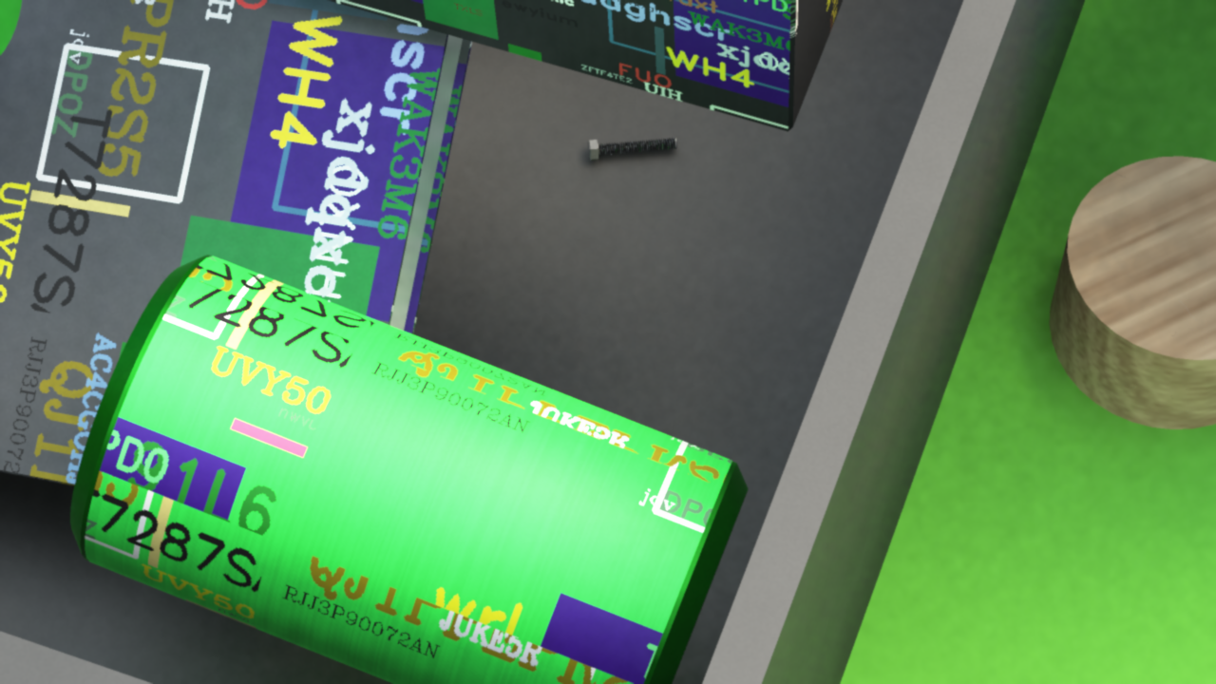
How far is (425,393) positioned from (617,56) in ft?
0.29

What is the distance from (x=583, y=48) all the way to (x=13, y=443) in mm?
152

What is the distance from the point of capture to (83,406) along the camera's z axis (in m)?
0.71

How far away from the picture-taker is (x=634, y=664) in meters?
0.63

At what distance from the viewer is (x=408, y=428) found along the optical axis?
0.63 meters

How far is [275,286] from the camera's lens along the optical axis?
656 mm

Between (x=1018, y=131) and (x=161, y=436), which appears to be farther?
(x=1018, y=131)

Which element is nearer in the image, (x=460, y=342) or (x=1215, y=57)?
(x=460, y=342)

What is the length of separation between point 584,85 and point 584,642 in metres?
0.22

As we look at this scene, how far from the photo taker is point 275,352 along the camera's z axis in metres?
0.64

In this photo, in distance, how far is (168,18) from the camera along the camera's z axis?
0.72m

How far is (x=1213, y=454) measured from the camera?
0.77 metres

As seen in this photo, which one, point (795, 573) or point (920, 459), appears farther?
point (920, 459)

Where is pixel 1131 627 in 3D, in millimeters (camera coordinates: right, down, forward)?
(118, 64, 742)

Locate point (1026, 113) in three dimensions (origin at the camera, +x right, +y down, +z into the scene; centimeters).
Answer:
(9.5, -5.2, 74.8)

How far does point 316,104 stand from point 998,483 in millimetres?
182

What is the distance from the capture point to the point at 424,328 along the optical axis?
776mm
